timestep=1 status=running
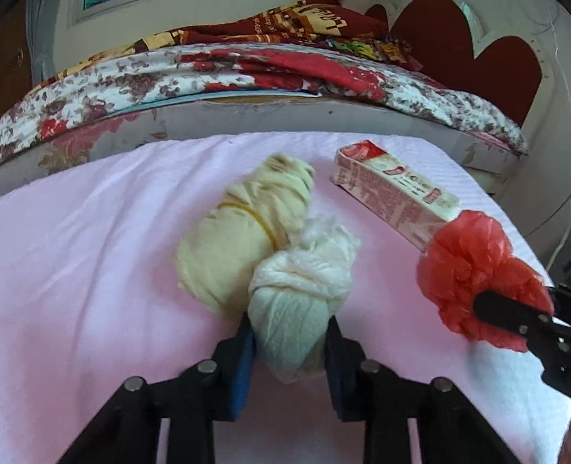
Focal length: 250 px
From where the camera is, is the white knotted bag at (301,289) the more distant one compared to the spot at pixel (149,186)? no
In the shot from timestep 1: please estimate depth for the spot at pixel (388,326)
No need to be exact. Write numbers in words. thirteen centimetres
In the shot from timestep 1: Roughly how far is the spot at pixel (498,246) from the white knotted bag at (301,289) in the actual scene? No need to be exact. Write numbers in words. twelve centimetres
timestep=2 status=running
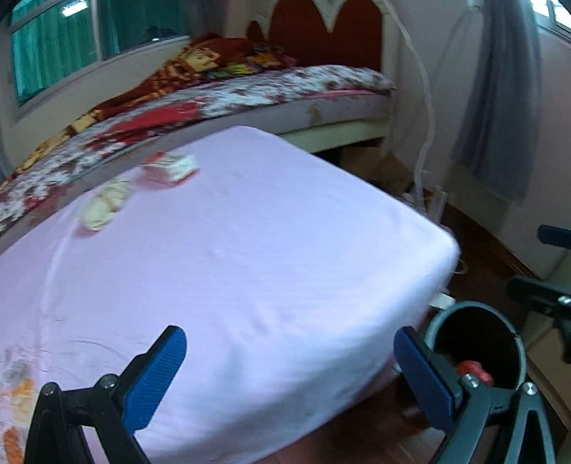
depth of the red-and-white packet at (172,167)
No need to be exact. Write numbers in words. thirty-six centimetres
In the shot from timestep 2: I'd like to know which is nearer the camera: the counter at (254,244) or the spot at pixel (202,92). the counter at (254,244)
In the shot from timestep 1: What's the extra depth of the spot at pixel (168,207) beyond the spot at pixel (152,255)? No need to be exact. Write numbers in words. three centimetres
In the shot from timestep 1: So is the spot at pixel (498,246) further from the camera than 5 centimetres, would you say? yes
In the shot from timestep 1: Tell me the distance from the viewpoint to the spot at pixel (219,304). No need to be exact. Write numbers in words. eleven centimetres
